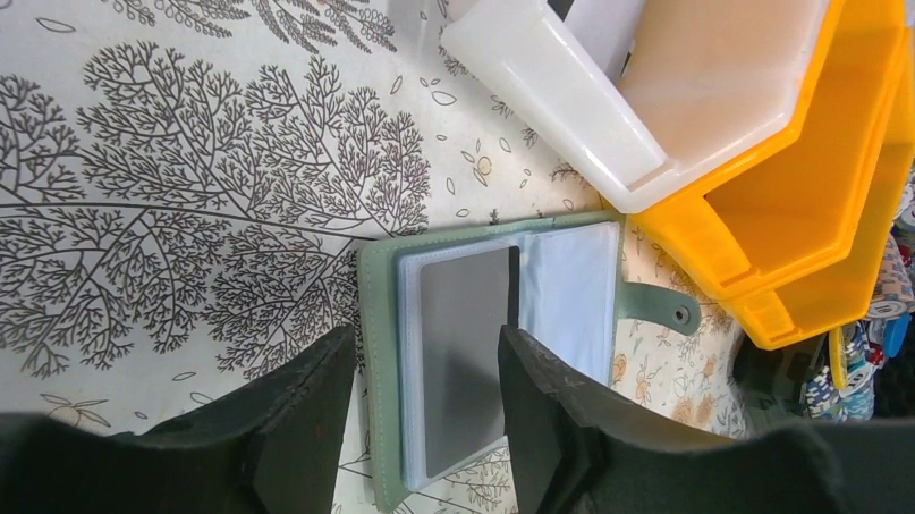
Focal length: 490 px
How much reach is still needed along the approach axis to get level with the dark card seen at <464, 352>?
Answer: 0.019 metres
